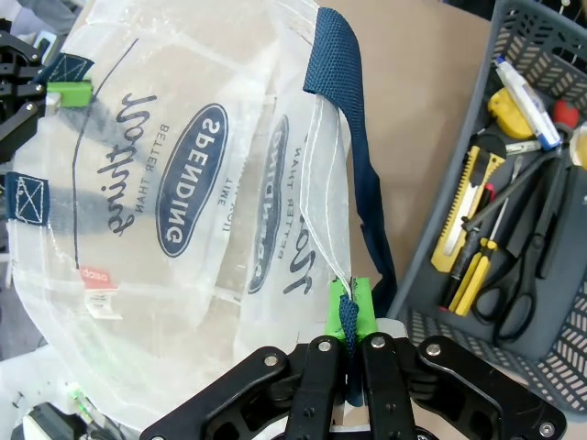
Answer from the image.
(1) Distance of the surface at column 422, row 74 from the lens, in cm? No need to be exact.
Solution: ~33 centimeters
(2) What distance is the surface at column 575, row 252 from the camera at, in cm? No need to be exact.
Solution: ~27 centimeters
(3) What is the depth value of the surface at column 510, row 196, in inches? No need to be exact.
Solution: ~11 inches
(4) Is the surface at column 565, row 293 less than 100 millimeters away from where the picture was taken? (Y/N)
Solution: N
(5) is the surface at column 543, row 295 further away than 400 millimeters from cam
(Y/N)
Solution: N
